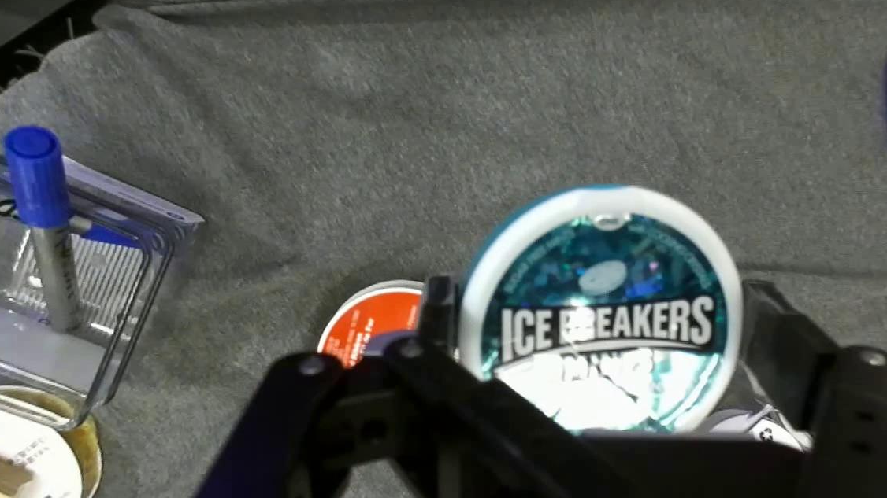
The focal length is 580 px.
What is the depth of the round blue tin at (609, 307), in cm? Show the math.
Actual span ≈ 7.7 cm
Endpoints: (461, 305), (740, 310)
Span in the image = √((740 − 461)² + (310 − 305)²) = 279 px
Distance from the camera = focal length × actual span ÷ span in the image = 580 × 7.7 ÷ 279 = 16.0 cm
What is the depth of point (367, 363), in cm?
12.3
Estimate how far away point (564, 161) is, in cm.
37.7
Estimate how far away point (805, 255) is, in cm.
40.8
